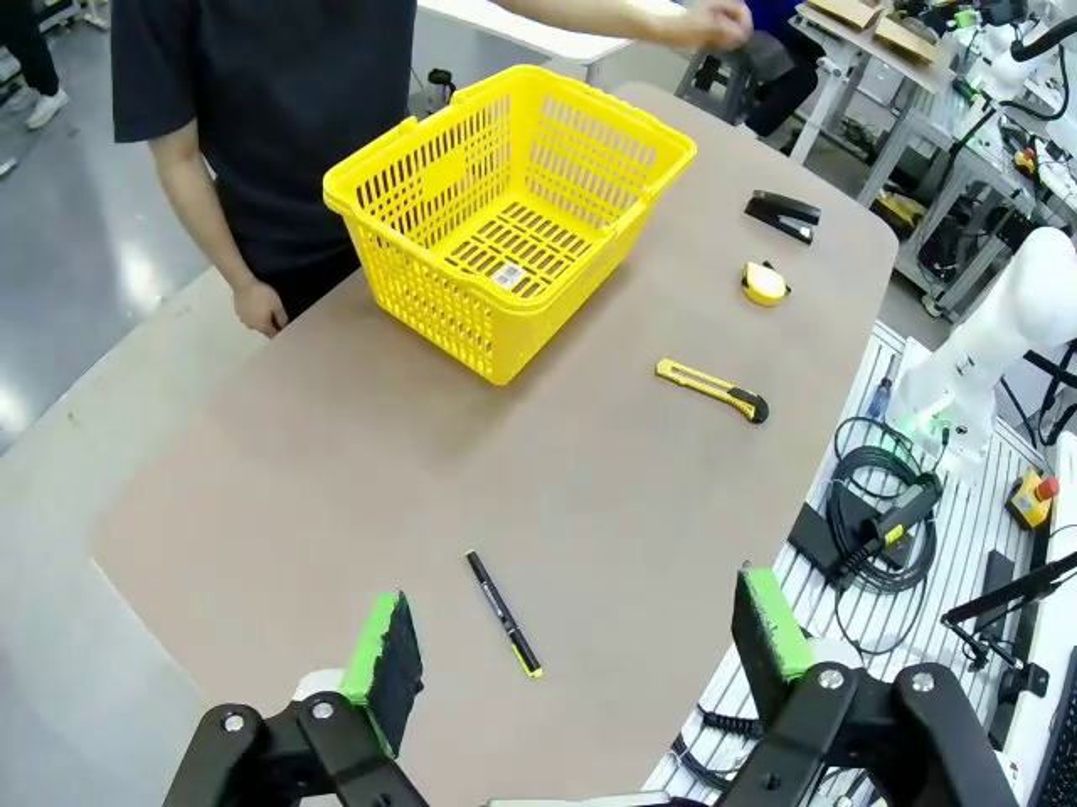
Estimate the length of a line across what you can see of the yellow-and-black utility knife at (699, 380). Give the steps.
True span ≈ 14.3 cm
Edge pixels: (660, 361), (767, 415)
Span in the image = √((767 - 660)² + (415 - 361)²) = 120 px
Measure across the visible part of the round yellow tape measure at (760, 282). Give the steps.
True span ≈ 6.7 cm
Edge pixels: (745, 267), (780, 302)
Span in the image = √((780 - 745)² + (302 - 267)²) = 49 px
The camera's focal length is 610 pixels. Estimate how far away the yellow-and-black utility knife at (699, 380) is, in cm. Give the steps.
Distance from the camera = focal length · true span / span in the image = 610 · 14.3 / 120 = 72.7 cm
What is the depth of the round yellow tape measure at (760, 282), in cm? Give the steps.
Distance from the camera = focal length · true span / span in the image = 610 · 6.7 / 49 = 83.4 cm
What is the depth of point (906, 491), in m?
0.801
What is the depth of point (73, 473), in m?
1.388
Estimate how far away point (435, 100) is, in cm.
164.4
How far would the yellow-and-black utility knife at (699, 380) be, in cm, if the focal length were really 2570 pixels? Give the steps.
Distance from the camera = focal length · true span / span in the image = 2570 · 14.3 / 120 = 306.3 cm
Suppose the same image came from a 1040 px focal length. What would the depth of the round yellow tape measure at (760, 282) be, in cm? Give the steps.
Distance from the camera = focal length · true span / span in the image = 1040 · 6.7 / 49 = 142.2 cm
